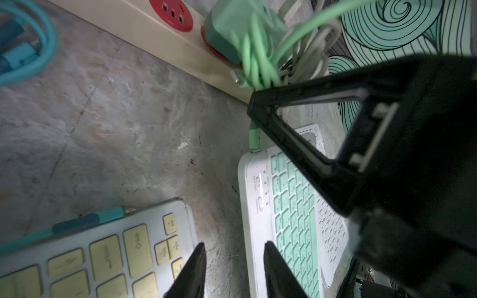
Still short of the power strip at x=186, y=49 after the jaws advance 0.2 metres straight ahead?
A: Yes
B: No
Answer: B: No
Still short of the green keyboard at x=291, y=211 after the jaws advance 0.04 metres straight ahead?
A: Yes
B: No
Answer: A: Yes
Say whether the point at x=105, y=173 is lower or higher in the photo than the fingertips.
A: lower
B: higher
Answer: B: higher
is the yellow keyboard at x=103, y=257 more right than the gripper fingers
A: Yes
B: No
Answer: B: No
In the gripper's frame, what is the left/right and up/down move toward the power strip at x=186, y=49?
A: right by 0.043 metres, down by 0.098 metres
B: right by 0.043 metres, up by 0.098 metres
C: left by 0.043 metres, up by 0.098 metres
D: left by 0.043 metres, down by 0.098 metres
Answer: C: left by 0.043 metres, up by 0.098 metres
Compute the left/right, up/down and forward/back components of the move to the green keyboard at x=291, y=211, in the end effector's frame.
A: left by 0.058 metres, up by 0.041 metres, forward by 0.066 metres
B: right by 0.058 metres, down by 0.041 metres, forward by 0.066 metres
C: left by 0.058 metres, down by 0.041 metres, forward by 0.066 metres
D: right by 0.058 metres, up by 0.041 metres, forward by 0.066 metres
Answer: B: right by 0.058 metres, down by 0.041 metres, forward by 0.066 metres
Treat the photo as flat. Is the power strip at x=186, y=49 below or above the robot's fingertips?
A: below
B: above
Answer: B: above
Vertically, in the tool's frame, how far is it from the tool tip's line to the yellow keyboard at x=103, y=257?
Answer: down by 0.013 metres
